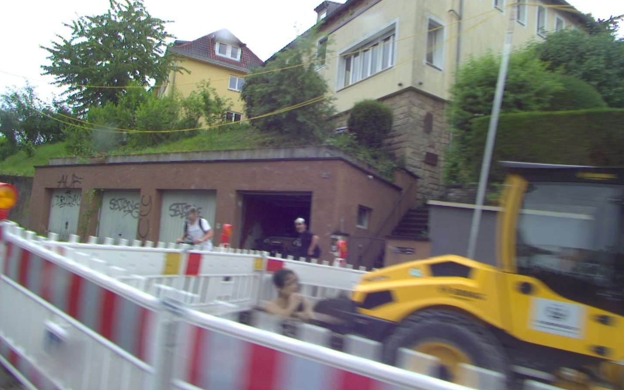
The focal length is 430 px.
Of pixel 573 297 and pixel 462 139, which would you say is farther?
pixel 462 139

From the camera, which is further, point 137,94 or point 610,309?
point 137,94

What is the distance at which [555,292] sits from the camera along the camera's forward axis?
13.2 ft

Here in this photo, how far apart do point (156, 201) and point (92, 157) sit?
4153mm

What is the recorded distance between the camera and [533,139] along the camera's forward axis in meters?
8.54

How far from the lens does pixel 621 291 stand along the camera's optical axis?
151 inches

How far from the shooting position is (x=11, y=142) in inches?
902

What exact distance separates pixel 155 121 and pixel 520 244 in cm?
1415

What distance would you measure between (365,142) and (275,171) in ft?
16.3

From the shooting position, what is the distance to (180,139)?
16363 millimetres

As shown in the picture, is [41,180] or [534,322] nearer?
[534,322]

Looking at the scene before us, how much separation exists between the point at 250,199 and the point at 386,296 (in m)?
7.67

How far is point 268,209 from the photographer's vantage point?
1305 centimetres

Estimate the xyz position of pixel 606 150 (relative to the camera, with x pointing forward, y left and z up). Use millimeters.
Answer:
(7988, -5443, 782)

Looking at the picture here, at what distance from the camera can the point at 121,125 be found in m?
18.9

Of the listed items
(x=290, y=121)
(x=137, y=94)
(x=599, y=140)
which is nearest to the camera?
(x=599, y=140)

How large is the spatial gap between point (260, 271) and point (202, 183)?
5198mm

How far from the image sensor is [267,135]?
13544 millimetres

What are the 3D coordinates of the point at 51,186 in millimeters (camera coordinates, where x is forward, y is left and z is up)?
(15159, 9224, 271)

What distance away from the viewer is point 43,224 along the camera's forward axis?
1523 centimetres

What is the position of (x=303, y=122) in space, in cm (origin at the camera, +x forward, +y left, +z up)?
(1197, 26, 191)

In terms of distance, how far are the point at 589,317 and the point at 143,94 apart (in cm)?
1816

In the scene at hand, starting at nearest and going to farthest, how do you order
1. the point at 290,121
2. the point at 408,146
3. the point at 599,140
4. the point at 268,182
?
the point at 599,140, the point at 268,182, the point at 290,121, the point at 408,146
